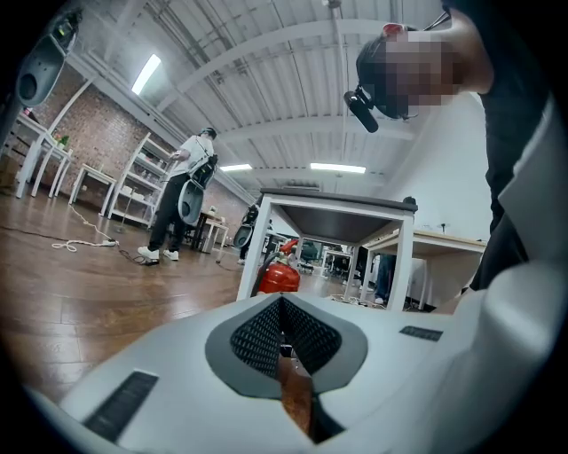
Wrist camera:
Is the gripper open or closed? Mostly closed, jaws meeting at the tip
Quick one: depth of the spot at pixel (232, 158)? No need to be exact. 4.0 meters.
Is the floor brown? Yes, it's brown.
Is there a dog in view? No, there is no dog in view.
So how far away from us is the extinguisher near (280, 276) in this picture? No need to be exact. 0.3 meters.
